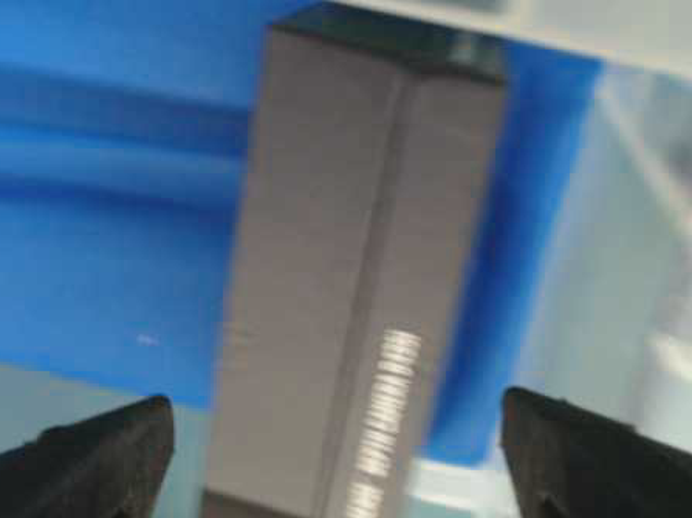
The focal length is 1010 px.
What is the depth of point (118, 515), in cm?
13.9
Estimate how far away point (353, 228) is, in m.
0.221
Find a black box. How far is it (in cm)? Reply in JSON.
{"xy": [383, 107], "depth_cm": 21.0}
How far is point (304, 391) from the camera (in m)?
0.238
